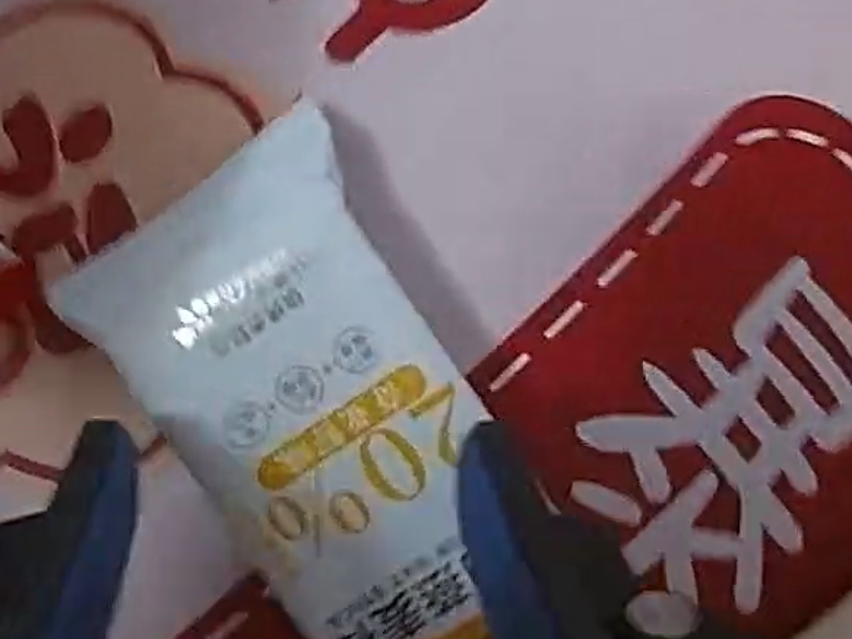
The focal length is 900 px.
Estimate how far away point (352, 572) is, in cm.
12.7
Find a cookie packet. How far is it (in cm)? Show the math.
Location: (256, 323)
Edge pixels: (257, 569), (482, 407)
Size in the image = √((482 - 257)² + (569 - 407)²) = 277 px
Actual size ≈ 4.2 cm
Depth = focal length × actual size / size in the image = 900 × 4.2 / 277 = 13.6 cm
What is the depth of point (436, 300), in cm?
14.5
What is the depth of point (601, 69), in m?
0.150
